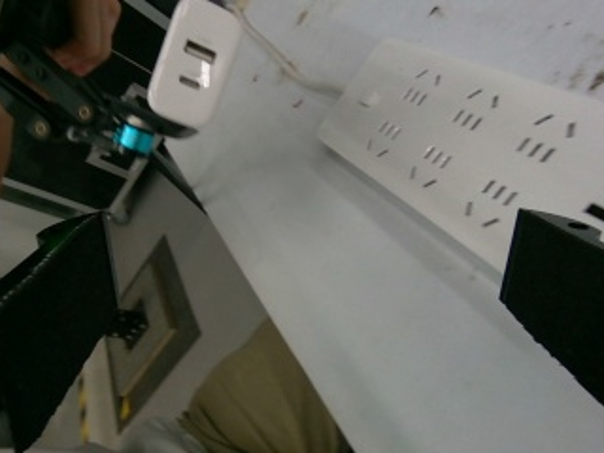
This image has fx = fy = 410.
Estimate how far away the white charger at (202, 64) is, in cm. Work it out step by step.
Actual span ≈ 3.0 cm
Opposite edges: (160, 51), (227, 73)
Span in pixels = √((227 - 160)² + (73 - 51)²) = 71 px
Distance from the camera = focal length · actual span / span in pixels = 410 · 3.0 / 71 = 17.3 cm
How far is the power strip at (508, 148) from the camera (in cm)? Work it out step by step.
Actual span ≈ 9.3 cm
Opposite edges: (477, 254), (529, 82)
Span in pixels = √((529 - 477)² + (254 - 82)²) = 180 px
Distance from the camera = focal length · actual span / span in pixels = 410 · 9.3 / 180 = 21.2 cm
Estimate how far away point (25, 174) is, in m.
2.100
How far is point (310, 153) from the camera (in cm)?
35.3
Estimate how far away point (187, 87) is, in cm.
18.0
